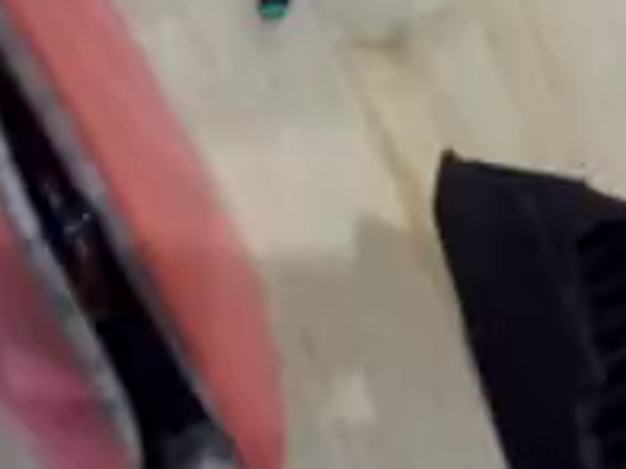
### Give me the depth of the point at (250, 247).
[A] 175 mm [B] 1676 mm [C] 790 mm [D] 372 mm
[D] 372 mm

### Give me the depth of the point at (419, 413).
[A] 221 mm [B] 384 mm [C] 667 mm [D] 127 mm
[B] 384 mm

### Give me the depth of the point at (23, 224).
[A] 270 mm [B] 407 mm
[A] 270 mm

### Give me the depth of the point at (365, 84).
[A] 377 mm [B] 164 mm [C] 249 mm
[A] 377 mm

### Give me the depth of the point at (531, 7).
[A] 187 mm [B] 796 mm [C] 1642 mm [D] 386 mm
[D] 386 mm

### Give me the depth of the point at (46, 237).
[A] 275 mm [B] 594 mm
[A] 275 mm

